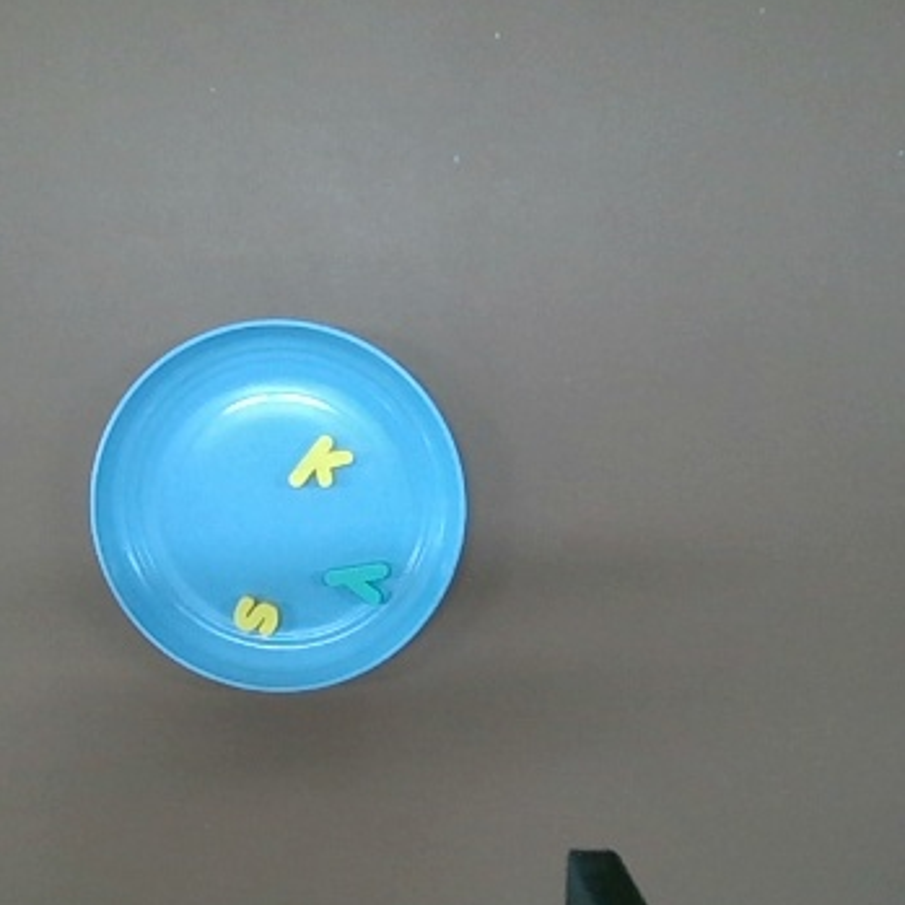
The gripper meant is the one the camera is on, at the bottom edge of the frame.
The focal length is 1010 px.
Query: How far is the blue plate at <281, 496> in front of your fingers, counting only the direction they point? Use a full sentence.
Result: Moving straight along its axis, the tool tip reaches the level of the blue plate at <281, 496> after 38 centimeters.
